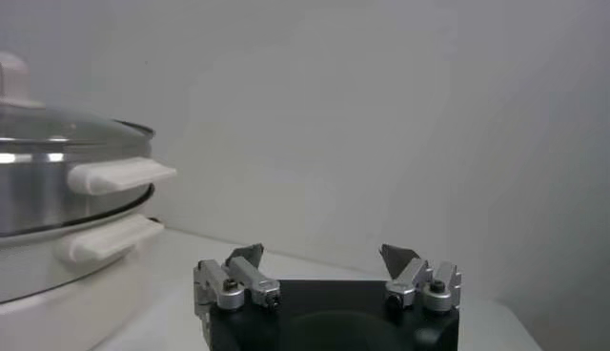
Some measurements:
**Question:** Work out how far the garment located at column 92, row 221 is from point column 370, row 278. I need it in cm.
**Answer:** Garment not visible

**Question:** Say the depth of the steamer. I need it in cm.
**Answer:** 25 cm

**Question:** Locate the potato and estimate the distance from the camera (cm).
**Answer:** No potato visible

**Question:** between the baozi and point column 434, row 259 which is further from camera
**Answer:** Not visible

